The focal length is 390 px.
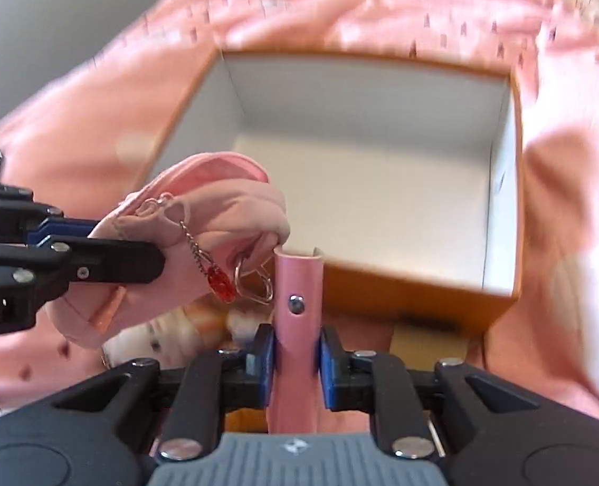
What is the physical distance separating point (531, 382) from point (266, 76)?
1.246 feet

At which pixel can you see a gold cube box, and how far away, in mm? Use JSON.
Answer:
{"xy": [426, 339], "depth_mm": 276}

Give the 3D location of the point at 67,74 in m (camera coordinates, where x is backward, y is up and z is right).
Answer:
(-1.224, 0.642, -0.883)

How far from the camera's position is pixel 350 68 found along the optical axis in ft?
1.158

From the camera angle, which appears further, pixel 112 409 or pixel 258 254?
pixel 258 254

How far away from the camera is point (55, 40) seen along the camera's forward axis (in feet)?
3.645

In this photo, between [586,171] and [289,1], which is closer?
[586,171]

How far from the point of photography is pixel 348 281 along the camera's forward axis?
268mm

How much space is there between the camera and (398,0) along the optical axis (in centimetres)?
56.1

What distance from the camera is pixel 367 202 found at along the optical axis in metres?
0.391

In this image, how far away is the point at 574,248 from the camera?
9.66 inches

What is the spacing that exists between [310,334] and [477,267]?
265 millimetres

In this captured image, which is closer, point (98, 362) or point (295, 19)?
point (98, 362)

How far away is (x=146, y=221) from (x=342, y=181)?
11.19 inches

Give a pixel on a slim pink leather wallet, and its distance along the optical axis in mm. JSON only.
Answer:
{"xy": [300, 302], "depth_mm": 132}

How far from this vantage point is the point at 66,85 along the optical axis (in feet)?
1.241

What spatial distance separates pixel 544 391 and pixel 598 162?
0.644 feet

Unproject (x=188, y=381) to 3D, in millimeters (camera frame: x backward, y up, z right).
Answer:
(-83, -31, -25)

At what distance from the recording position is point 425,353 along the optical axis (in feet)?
0.890
